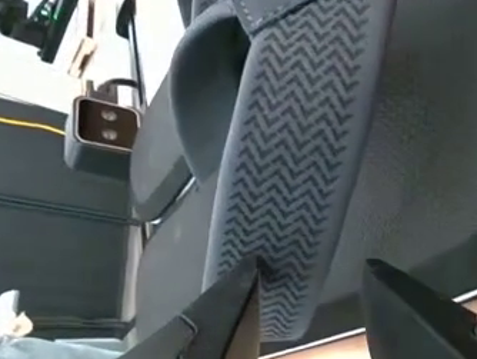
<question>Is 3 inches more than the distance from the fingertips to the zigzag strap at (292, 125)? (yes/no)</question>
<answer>Yes.</answer>
